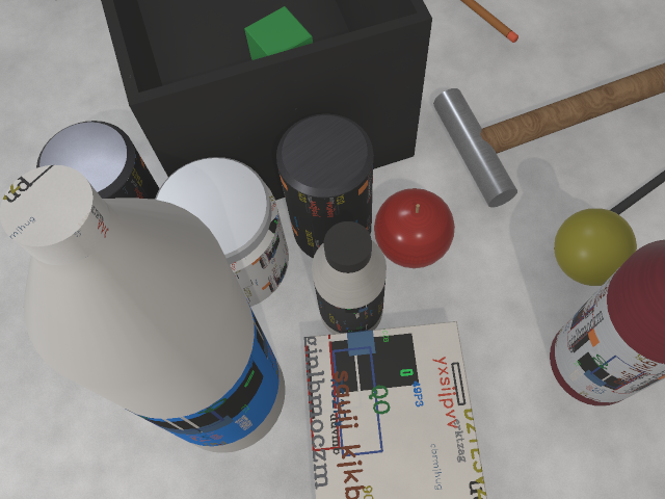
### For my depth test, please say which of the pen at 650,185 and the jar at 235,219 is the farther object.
the pen

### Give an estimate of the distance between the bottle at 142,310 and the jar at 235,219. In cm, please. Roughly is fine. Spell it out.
twenty centimetres

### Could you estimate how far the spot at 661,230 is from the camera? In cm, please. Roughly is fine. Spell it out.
fifty-four centimetres

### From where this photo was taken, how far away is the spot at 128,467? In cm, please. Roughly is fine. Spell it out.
forty-nine centimetres

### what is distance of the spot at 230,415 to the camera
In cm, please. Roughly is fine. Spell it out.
thirty-eight centimetres

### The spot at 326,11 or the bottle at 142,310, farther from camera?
the spot at 326,11

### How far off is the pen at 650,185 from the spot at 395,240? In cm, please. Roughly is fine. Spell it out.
twenty-four centimetres

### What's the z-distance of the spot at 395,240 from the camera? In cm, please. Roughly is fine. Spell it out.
fifty centimetres

